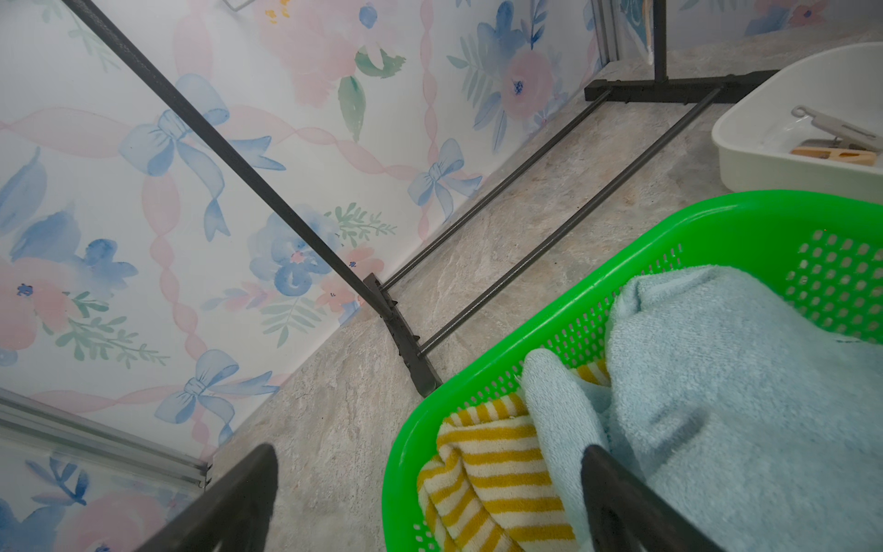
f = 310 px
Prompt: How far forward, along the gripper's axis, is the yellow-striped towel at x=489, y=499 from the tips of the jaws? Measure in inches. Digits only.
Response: 2.9

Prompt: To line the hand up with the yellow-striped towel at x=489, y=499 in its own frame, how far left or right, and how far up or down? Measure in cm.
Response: right 4.0 and down 14.8

